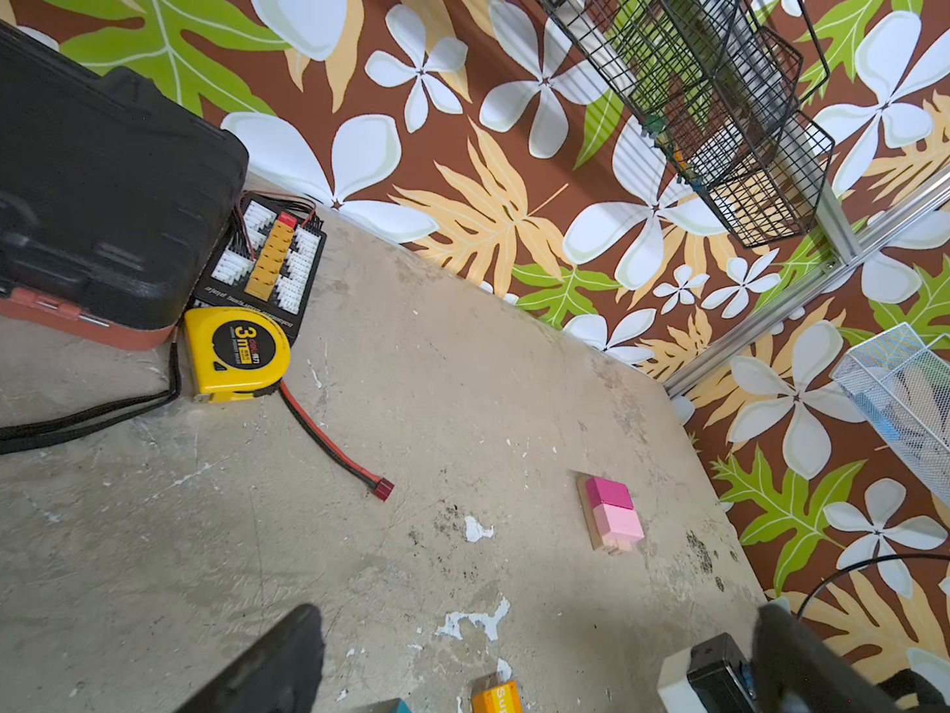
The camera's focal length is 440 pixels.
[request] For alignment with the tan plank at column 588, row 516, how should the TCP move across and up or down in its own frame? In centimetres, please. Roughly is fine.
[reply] 6 cm to the right, then 25 cm down.
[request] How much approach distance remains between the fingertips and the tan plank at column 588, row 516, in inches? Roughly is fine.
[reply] 12 in.
